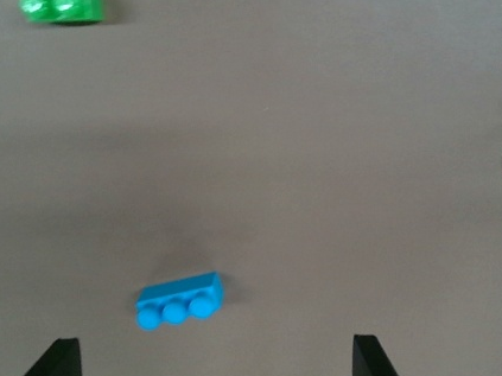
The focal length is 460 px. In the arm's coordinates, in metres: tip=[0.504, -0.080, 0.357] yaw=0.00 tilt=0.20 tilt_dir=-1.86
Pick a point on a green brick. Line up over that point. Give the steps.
Green brick: pixel (43, 5)
Where the gripper would land: (257, 136)
Gap right in the image ≈ -0.207 m
Gap up in the image ≈ 0.142 m
Image right, in the arm's axes = (cos(yaw), sin(yaw)) = (cos(0.00), sin(0.00)) = (1.000, 0.000)
Image up, in the arm's axes = (-sin(yaw), cos(yaw)) = (0.000, 1.000)
Move = gap right · image right + gap up · image up = -0.207 · (1.000, 0.000) + 0.142 · (0.000, 1.000) = (-0.207, 0.142) m
Goal = tip + move = (0.504, -0.080) + (-0.207, 0.142) = (0.297, 0.062) m
Distance to move = √((-0.207)² + 0.142²) = 0.251 m
Lined up already (within 0.02 m)? 0.251 ≥ 0.02, so no
